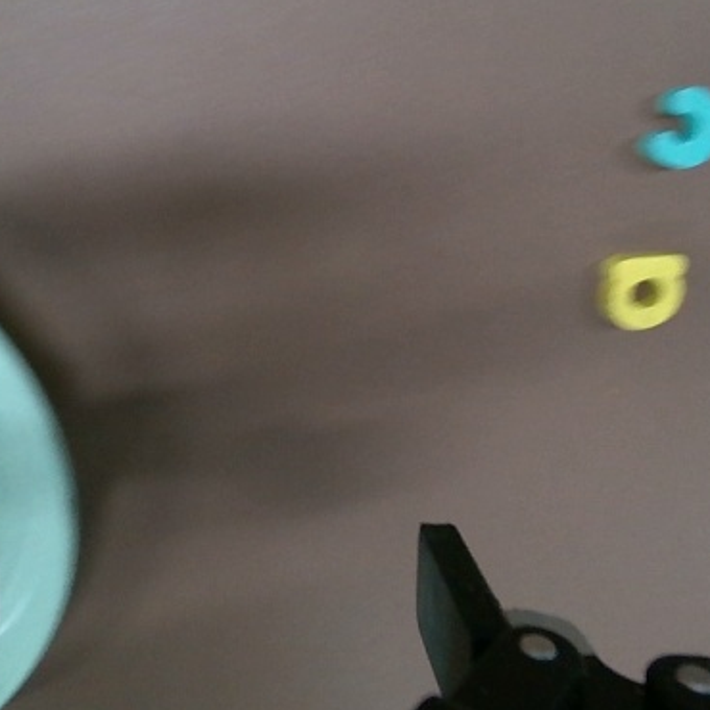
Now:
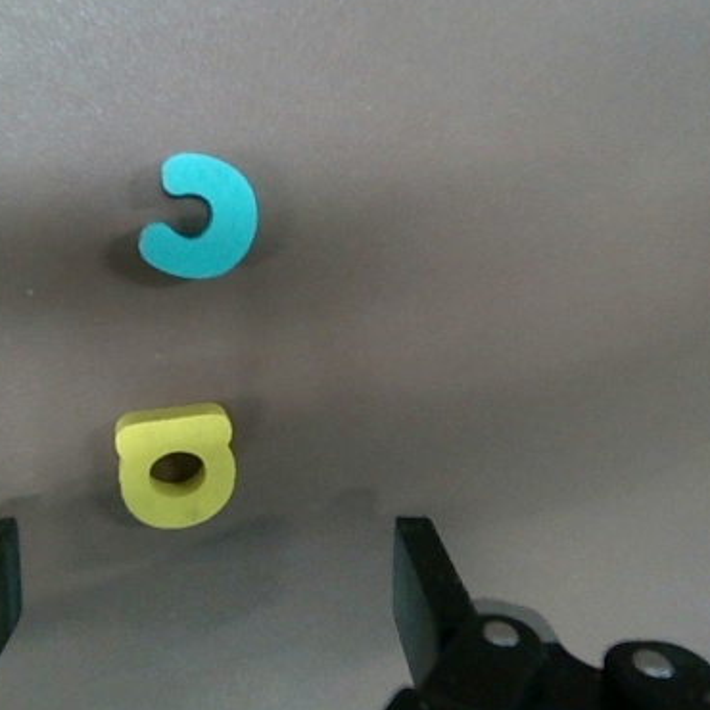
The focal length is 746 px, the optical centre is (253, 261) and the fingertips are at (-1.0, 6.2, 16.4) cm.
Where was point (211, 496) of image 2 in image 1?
[663, 310]
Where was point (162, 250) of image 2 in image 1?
[662, 148]
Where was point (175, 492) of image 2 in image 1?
[639, 305]
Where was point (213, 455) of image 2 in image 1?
[672, 282]
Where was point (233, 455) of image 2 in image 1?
[685, 283]
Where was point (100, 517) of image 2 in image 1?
[581, 323]
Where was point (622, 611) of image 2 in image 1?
out of view
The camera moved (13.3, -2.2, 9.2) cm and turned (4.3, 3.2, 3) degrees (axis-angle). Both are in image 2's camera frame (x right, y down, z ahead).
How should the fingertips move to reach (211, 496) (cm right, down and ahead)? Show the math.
Match in image 1: (663, 310)
Lens distortion: small
Corrected for the turn = (663, 310) rotated by (-4.3, -3.2, -3) degrees = (616, 344)
Parallax in x = 616 - 211 = 405 px
Pixels from centre = 616 - 253 = 363 px
Depth = (focal length · move right - pixels from centre · move ahead) / parallax = (746 · 13.3 - 363 · 9.2) / 405 = (9921.8 - 3339.6) / 405 = 6582.2 / 405 = 16.3 cm
Right of the camera = (x - centre x) · depth / focal length = (211 - 253) · 16.3 / 746 = -0.9 cm
Down from the camera = (y - centre y) · depth / focal length = (496 - 261) · 16.3 / 746 = 5.1 cm
From the fingertips = (right, down, depth) - fingertips = (-0.9, 5.1, 16.3) - (-1.0, 6.2, 16.4) = (0.1, -1.1, -0.1) cm
Between the fingers? maybe
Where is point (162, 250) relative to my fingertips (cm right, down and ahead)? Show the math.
Match in image 1: (662, 148)
Lens distortion: small
Corrected for the turn = (662, 148) rotated by (-4.3, -3.2, -3) degrees = (601, 188)
Parallax in x = 601 - 162 = 439 px
Pixels from centre = 601 - 253 = 348 px
Depth = (focal length · move right - pixels from centre · move ahead) / parallax = (746 · 13.3 - 348 · 9.2) / 439 = (9921.8 - 3201.6) / 439 = 6720.2 / 439 = 15.3 cm
Right of the camera = (x - centre x) · depth / focal length = (162 - 253) · 15.3 / 746 = -1.9 cm
Down from the camera = (y - centre y) · depth / focal length = (250 - 261) · 15.3 / 746 = -0.2 cm
From the fingertips = (right, down, depth) - fingertips = (-1.9, -0.2, 15.3) - (-1.0, 6.2, 16.4) = (-0.9, -6.4, -1.1) cm
Between the fingers? no
